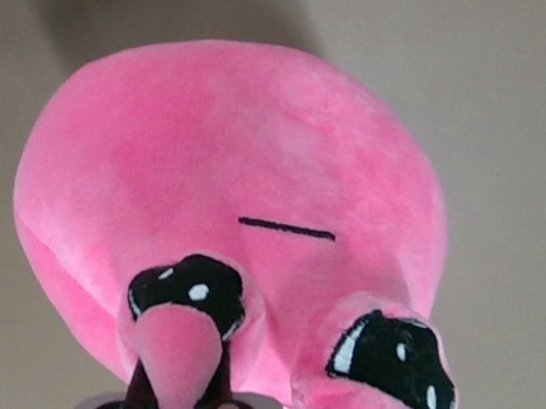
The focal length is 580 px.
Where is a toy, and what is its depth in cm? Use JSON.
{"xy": [215, 191], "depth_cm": 19.5}
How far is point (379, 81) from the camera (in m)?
0.455
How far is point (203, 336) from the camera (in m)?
0.147
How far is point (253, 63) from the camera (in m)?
0.228
